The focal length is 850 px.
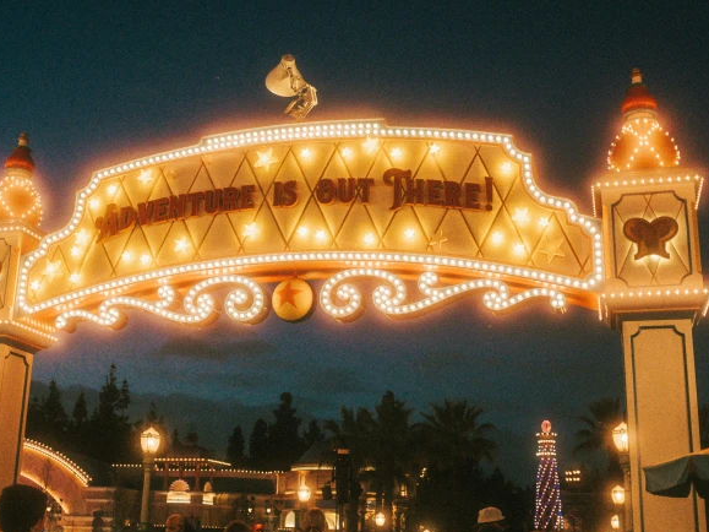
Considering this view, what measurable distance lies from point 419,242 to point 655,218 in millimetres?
3034

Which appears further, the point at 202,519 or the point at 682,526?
the point at 202,519

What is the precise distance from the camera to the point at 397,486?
5048cm

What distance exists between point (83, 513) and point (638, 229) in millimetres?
34950

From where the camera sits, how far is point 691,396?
9762 millimetres

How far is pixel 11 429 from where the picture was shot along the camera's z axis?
1269 centimetres

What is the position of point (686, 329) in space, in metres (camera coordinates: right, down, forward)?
(3.83, 0.73, 9.99)

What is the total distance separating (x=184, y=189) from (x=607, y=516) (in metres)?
59.2

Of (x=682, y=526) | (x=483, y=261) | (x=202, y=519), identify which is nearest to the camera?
(x=682, y=526)

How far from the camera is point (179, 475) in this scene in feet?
161

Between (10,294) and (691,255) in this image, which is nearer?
(691,255)

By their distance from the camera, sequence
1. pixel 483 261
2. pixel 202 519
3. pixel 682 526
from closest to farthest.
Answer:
pixel 682 526 → pixel 483 261 → pixel 202 519

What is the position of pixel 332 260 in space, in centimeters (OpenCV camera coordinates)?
(-31, -8, 1190)

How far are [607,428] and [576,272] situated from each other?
42.0m

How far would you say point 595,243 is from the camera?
10.9m

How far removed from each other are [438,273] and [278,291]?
7.45 feet

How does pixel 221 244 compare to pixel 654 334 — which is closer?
pixel 654 334

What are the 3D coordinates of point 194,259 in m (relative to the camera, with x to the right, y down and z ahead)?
(-2.33, -0.10, 12.30)

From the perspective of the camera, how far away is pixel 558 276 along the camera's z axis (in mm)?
11073

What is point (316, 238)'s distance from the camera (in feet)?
39.4

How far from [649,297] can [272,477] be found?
46889mm

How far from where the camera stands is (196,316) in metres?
12.2

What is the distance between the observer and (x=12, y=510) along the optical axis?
366 centimetres
